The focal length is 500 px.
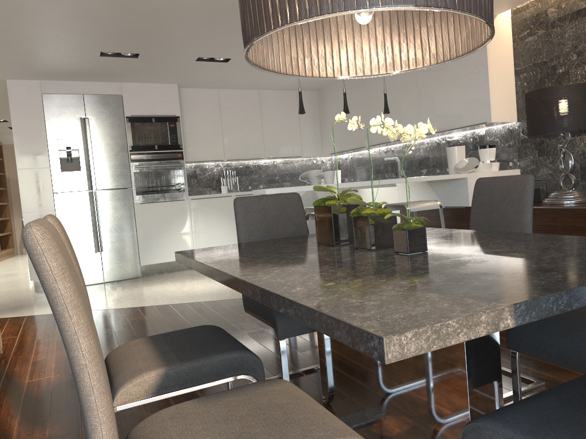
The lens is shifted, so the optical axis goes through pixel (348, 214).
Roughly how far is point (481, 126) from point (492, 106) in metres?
0.31

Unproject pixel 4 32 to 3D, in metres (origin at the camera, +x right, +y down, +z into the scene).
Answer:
(-2.91, -1.54, 4.26)

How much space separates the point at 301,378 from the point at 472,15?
196 centimetres

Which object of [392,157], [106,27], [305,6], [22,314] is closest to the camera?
[305,6]

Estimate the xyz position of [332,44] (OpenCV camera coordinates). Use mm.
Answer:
(-48, -528, 1560)

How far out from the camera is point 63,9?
12.7ft

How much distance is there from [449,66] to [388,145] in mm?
1734

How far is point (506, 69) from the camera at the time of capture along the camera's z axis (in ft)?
16.2

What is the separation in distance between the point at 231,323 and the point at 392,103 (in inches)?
140

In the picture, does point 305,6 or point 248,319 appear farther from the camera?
point 248,319

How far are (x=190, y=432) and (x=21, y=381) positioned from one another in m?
2.47

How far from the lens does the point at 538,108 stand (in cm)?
404

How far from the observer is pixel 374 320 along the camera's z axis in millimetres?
815

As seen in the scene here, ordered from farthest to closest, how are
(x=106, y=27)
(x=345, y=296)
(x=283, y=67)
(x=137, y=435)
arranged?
(x=106, y=27), (x=283, y=67), (x=137, y=435), (x=345, y=296)

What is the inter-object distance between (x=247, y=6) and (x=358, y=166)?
6.30m

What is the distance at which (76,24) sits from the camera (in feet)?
13.9

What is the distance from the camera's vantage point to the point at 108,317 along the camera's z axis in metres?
4.37

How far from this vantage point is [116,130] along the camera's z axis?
6356 millimetres

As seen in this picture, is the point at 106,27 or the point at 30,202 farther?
the point at 30,202

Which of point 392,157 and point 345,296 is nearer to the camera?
point 345,296

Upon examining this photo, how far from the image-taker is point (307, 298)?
3.33 ft

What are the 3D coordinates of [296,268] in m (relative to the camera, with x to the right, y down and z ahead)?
(-0.15, 0.15, 1.41)

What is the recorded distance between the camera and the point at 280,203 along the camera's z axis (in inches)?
104
